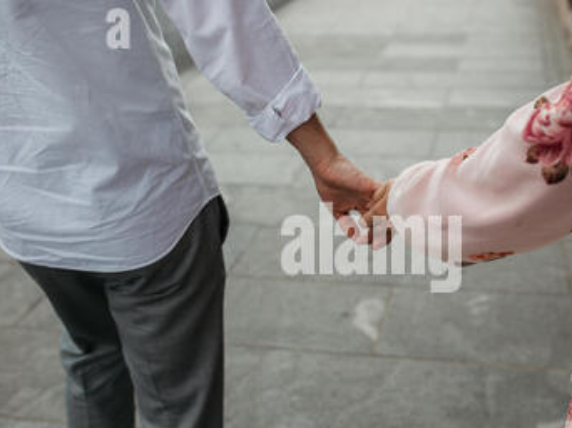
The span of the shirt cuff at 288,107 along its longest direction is 0.14 m.
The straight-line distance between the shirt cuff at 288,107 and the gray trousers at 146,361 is 0.61 m.
